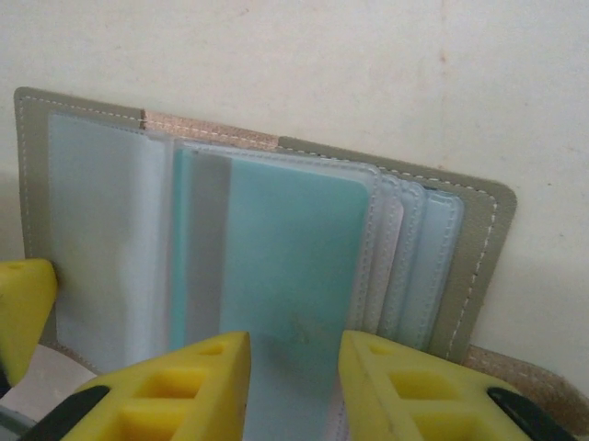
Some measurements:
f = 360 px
The surface at (x=402, y=183) sits 8.7 centimetres from the camera.
The camera sees the surface at (x=298, y=274) at a depth of 9.5 centimetres.
Of the surface at (x=424, y=125) and the surface at (x=196, y=270), the one in front from the camera's view is the surface at (x=424, y=125).
The distance separating the surface at (x=196, y=270) and the surface at (x=535, y=277) is roughly 8.8 centimetres.
Looking through the camera, the surface at (x=479, y=53) is about 7.7 centimetres away.
From where the picture was taken, the surface at (x=257, y=220) is about 9.7 centimetres away.
